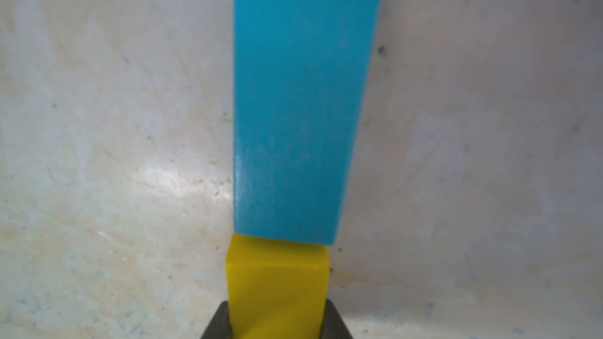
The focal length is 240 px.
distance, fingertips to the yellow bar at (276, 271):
36 millimeters
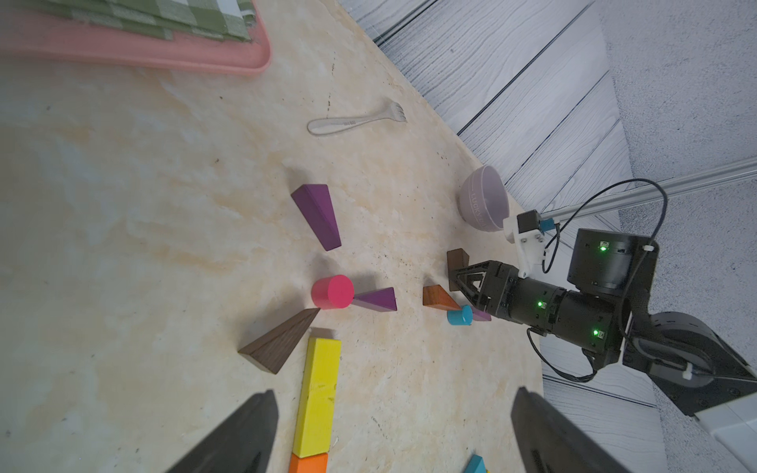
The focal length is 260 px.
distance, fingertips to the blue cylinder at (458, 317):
326 millimeters
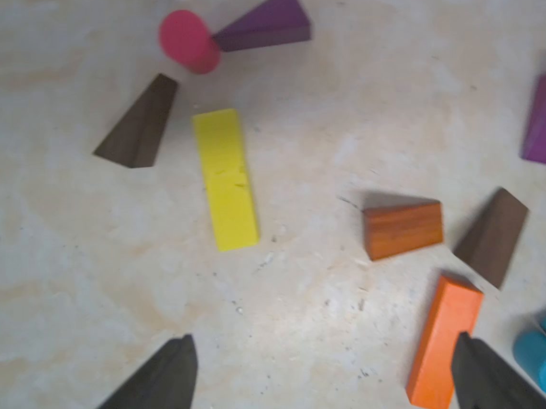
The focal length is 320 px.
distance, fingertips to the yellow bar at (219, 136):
150 millimeters
